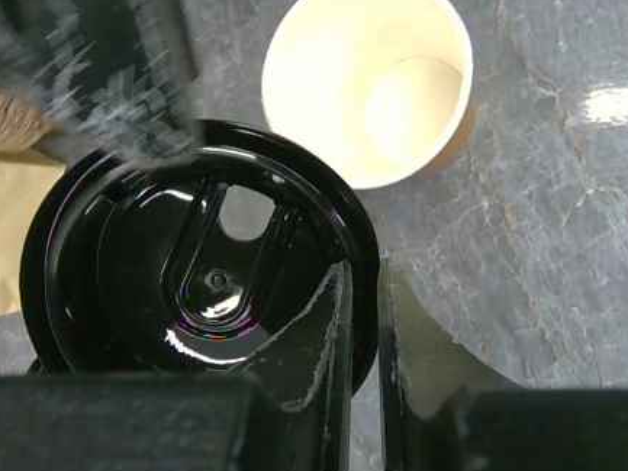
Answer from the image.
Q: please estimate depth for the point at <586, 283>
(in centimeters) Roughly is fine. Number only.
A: 27
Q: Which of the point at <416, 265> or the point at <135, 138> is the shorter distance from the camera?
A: point at <135, 138>
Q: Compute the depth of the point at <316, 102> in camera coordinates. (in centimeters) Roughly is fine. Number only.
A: 26
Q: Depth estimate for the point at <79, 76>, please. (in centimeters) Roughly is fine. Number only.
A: 10
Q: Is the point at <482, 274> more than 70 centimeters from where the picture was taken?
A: No.
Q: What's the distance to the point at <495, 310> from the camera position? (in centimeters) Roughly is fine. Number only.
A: 29
